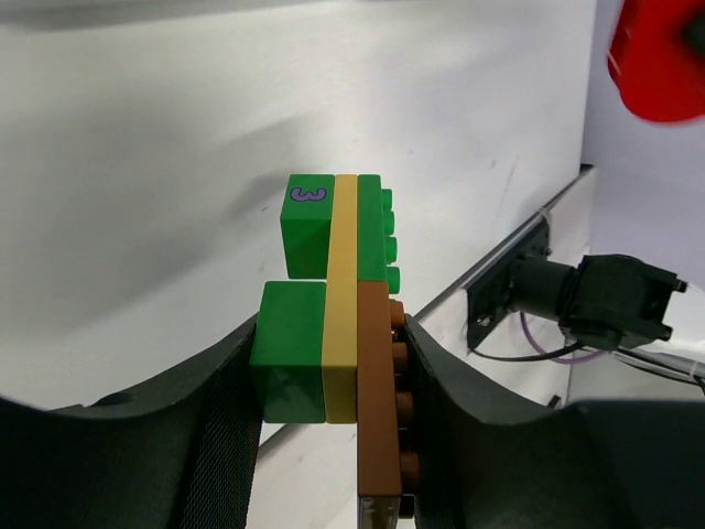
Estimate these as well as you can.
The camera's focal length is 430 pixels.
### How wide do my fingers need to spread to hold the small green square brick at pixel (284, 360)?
Looks like 19 mm.

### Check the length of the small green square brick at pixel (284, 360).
I make the small green square brick at pixel (284, 360) about 40 mm.

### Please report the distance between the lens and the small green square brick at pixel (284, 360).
108 mm, roughly.

